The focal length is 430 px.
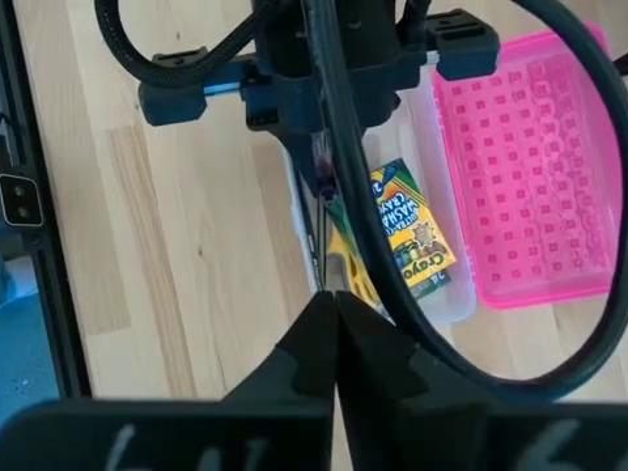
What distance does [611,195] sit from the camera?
0.37 meters

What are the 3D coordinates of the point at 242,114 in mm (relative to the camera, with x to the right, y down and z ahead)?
(-65, -110, 382)

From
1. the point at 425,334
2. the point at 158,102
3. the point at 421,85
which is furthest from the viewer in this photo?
the point at 421,85

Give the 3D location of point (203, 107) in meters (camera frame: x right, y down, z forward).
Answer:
(-0.056, -0.064, 0.211)

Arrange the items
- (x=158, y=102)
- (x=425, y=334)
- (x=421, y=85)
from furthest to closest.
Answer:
(x=421, y=85)
(x=158, y=102)
(x=425, y=334)

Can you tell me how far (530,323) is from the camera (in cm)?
38.6

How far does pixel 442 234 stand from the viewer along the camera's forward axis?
0.37 metres

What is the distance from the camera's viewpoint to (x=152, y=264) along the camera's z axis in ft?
1.25

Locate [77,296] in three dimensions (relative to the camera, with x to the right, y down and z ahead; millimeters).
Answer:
(-218, 56, 380)

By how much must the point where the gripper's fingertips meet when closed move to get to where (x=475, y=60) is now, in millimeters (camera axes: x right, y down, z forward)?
(74, -105, 102)

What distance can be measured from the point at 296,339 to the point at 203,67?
162 millimetres

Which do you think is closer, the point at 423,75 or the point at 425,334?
the point at 425,334

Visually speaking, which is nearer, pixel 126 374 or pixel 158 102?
pixel 158 102

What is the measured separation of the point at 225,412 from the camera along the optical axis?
3.3 cm

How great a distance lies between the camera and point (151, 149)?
38.1cm

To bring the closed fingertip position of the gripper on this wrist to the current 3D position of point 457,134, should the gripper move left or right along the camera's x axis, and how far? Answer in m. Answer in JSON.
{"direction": "right", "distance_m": 0.122}

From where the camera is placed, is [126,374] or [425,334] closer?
[425,334]

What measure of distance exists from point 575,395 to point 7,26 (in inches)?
24.37

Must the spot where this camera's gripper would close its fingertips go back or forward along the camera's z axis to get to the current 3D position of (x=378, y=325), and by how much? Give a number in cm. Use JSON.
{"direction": "back", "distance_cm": 2.8}

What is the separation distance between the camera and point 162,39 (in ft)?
1.25

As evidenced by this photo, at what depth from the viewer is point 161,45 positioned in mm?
381

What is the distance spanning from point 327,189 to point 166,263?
0.609 ft

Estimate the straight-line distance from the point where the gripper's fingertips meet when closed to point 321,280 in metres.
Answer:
0.25

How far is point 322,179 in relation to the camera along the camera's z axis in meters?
0.27

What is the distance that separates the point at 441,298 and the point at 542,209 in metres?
0.12

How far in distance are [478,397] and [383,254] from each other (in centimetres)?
4.3

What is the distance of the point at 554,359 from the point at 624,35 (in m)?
0.30
